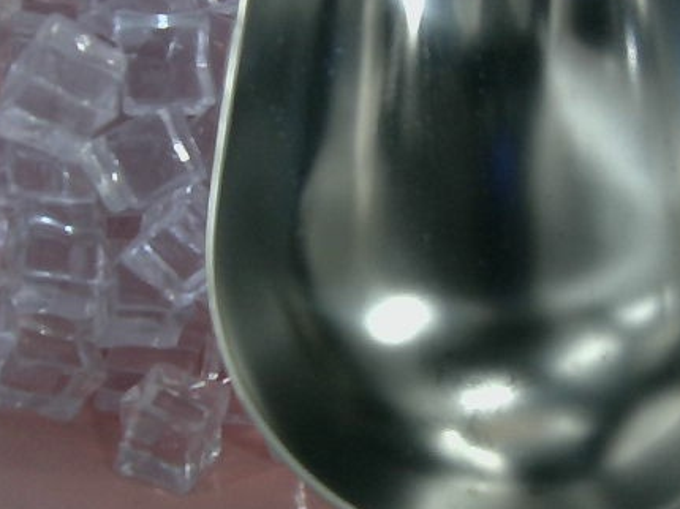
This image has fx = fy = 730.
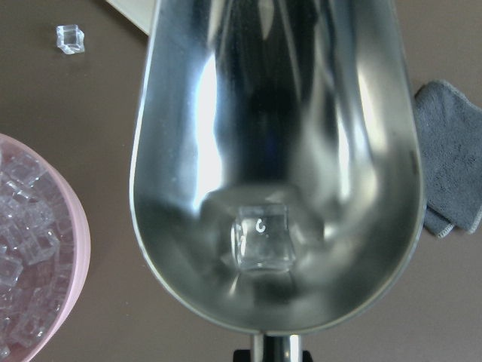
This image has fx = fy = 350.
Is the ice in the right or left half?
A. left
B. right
A

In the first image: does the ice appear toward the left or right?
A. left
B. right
A

